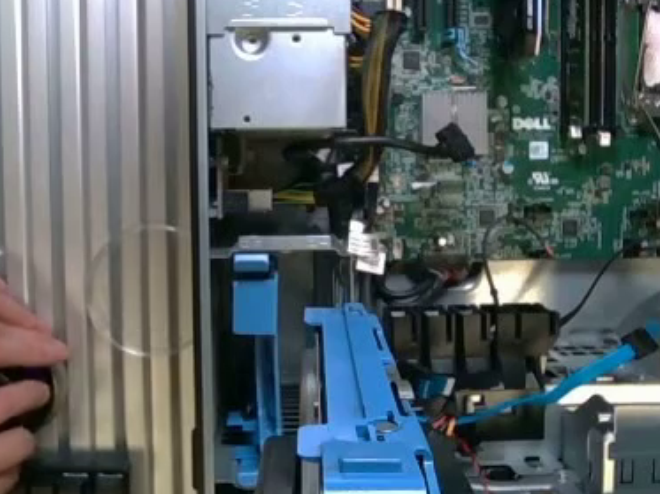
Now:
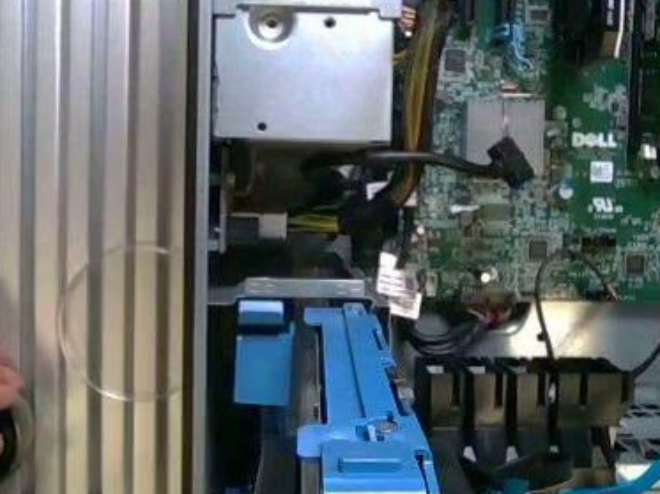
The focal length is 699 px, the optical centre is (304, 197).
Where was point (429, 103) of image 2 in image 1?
[383, 97]
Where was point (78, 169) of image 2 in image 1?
[98, 161]
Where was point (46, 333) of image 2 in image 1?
[75, 299]
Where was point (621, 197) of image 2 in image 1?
[556, 171]
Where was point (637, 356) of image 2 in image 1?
[570, 303]
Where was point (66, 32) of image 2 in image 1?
[84, 47]
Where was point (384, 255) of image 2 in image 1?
[354, 223]
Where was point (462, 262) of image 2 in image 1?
[423, 230]
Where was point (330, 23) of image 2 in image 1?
[296, 39]
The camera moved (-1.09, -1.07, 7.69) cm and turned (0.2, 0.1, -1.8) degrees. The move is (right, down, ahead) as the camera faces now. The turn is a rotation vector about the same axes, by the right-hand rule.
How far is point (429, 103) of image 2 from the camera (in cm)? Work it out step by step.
In image 1: (383, 97)
Lens distortion: small
Corrected for the turn = (383, 97) rotated by (-0.2, -0.1, 1.8) degrees = (385, 102)
Disparity in x = 385 − 429 = -44 px
Pixels from centre = 385 − 304 = 81 px
Depth = (focal length × move right − pixels from centre × move ahead) ÷ disparity = (699 × (-1.09) − 81 × 7.69) ÷ (-44) = (-761.91 − 622.89) ÷ (-44) = -1384.8 ÷ (-44) = 31.5 cm
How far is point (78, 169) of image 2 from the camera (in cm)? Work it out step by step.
In image 1: (98, 161)
Lens distortion: small
Corrected for the turn = (98, 161) rotated by (-0.2, -0.1, 1.8) degrees = (98, 157)
Disparity in x = 98 − 78 = 20 px
Pixels from centre = 98 − 304 = -206 px
Depth = (focal length × move right − pixels from centre × move ahead) ÷ disparity = (699 × (-1.09) − (-206) × 7.69) ÷ 20 = (-761.91 − (-1584.14)) ÷ 20 = 822.23 ÷ 20 = 41.1 cm
